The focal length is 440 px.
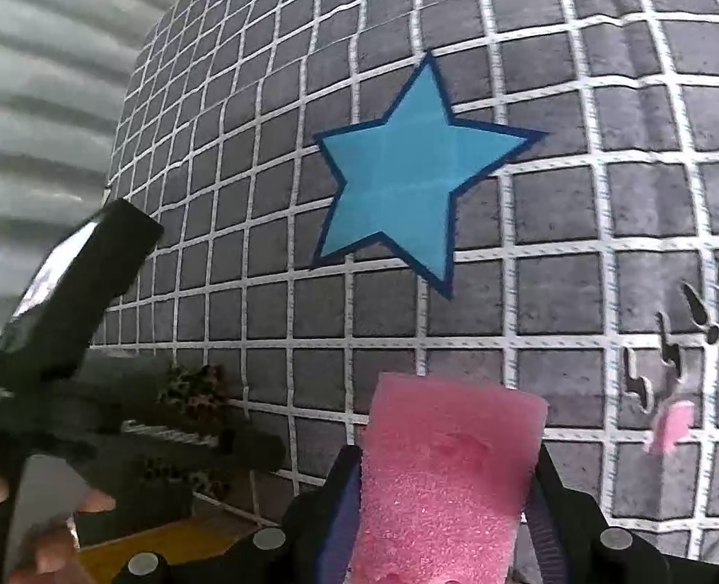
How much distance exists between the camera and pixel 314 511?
8.8 cm

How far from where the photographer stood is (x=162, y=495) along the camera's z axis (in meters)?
0.304

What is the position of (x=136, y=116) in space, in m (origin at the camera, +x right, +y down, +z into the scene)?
(-0.280, -0.217, 0.453)

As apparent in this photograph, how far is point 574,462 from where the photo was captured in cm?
15.3

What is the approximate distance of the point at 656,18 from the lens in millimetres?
145

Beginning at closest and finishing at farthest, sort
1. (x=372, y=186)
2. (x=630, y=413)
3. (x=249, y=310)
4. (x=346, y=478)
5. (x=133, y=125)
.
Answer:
(x=346, y=478)
(x=630, y=413)
(x=372, y=186)
(x=249, y=310)
(x=133, y=125)

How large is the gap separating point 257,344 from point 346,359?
0.072 m

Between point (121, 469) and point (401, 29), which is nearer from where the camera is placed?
point (401, 29)

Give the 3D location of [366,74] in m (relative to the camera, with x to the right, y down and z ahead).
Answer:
(-0.001, -0.133, 0.243)

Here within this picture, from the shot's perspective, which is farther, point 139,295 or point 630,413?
point 139,295

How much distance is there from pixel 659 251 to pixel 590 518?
11.8cm

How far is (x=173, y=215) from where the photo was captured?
0.354m

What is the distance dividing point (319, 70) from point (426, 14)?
80 millimetres

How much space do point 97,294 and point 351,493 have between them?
0.117 meters

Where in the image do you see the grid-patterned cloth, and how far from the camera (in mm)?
[651, 213], 146 mm

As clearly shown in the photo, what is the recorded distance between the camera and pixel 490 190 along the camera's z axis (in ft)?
0.625

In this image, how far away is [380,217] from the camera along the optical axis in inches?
8.86

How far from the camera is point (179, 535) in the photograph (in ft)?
0.781
